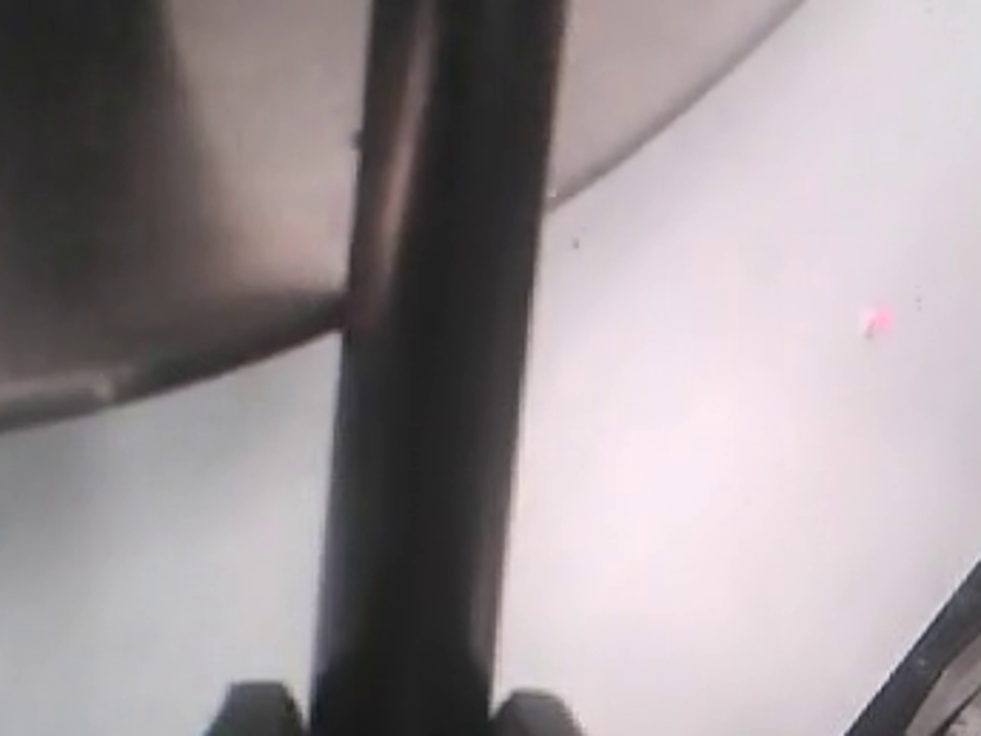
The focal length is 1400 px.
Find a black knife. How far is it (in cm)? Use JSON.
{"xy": [426, 449], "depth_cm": 10.5}
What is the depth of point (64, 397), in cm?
11.1
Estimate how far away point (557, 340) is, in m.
0.189
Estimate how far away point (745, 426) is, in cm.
25.8
